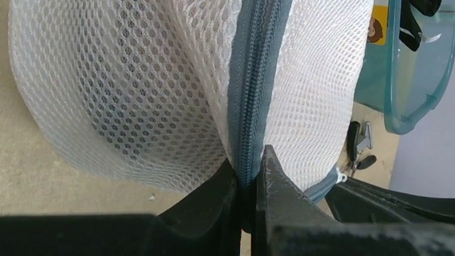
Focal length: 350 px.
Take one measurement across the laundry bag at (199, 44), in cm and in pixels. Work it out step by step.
Physical span ~ 17.3 cm
Edges: (9, 44), (364, 44)
Span in the image = 364 - 9 = 355 px
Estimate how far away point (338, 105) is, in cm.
20.0
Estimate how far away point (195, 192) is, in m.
0.10
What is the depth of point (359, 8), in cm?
18.7
